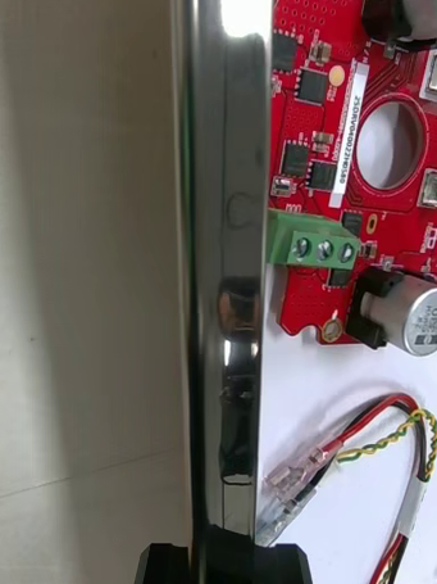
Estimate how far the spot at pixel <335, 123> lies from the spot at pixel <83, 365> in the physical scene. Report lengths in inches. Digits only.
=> 3.5
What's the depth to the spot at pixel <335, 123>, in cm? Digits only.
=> 13.2
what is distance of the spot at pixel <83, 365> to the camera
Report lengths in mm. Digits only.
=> 131
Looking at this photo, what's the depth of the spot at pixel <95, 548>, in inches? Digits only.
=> 6.0
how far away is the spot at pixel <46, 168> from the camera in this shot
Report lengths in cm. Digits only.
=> 11.2
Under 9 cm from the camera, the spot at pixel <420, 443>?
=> no
